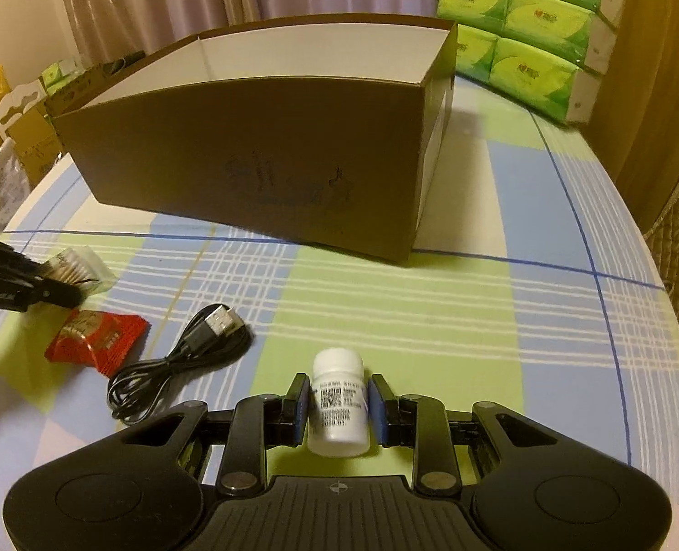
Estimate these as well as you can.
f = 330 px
nearer item, point <162, 152> vs point <428, 127> ... Point <428, 127>.
lens-to-point <143, 356> distance ... 18.7 cm.
more distant of point <152, 46> / point <275, 451> ... Point <152, 46>.
